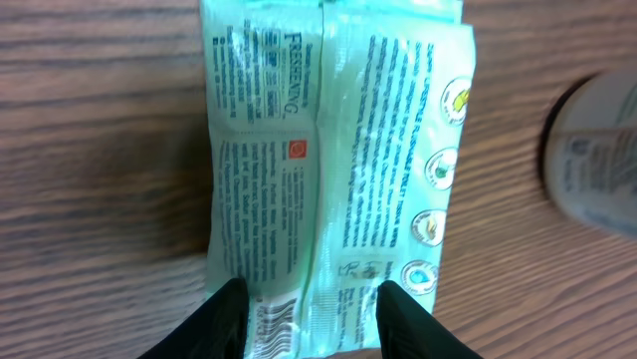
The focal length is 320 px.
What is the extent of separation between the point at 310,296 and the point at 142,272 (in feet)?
0.181

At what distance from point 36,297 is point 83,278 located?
0.014m

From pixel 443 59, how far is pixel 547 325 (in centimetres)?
15.2

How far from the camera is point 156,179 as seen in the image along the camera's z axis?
100 millimetres

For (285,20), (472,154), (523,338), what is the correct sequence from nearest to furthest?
(285,20), (472,154), (523,338)

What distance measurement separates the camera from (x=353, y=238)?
0.339 feet

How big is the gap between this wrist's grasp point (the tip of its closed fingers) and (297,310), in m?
0.013

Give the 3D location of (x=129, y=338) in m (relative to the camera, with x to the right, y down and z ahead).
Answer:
(-0.063, 0.054, 0.108)

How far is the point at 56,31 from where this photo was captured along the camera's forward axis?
0.086 m

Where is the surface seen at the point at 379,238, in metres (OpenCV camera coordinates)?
(0.021, 0.020, 0.105)

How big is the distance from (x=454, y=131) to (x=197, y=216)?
0.284 ft

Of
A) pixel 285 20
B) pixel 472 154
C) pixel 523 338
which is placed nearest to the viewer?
pixel 285 20

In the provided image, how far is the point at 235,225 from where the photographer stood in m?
0.095

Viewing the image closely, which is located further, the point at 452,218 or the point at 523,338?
the point at 523,338

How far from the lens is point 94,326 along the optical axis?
0.342 ft

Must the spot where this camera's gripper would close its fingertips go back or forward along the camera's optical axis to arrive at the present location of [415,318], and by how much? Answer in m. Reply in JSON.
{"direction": "back", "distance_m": 0.026}

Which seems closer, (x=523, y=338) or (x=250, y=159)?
(x=250, y=159)

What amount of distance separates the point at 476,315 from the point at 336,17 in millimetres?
140

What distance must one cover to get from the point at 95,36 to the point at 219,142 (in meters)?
0.045

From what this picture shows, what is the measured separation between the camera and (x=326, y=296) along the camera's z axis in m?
0.105

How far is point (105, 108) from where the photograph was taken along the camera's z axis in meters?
0.093

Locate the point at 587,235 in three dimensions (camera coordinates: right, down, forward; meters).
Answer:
(0.133, 0.028, 0.156)

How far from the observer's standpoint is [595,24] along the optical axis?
131mm

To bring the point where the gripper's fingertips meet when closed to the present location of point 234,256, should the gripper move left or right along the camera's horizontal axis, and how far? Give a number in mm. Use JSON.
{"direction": "left", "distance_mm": 24}

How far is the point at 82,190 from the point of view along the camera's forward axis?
96 millimetres

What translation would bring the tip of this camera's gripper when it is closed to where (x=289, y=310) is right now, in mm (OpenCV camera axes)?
(-8, 7, 7)
